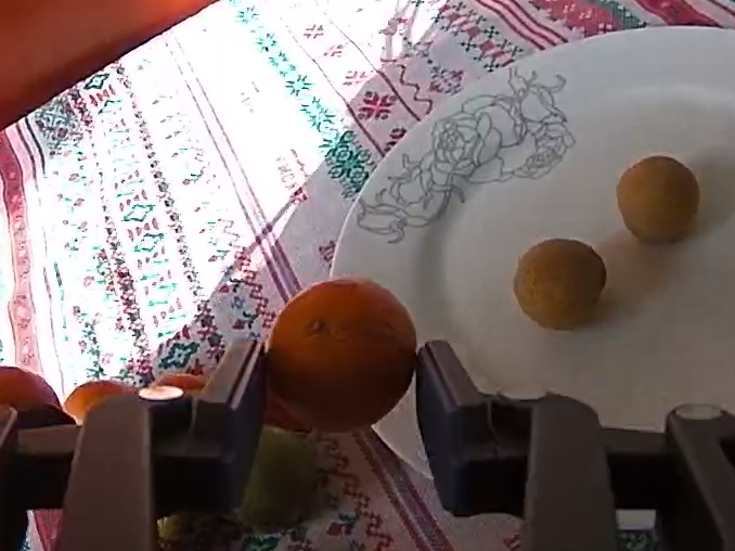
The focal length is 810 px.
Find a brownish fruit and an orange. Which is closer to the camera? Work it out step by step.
Brownish fruit: pixel (657, 190), depth ≈ 23.1 cm
Orange: pixel (344, 342), depth ≈ 13.8 cm
Compare the depths: 13.8 < 23.1
Closer to the camera: orange
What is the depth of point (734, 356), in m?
0.201
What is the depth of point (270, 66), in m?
0.406
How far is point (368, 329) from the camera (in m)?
0.139
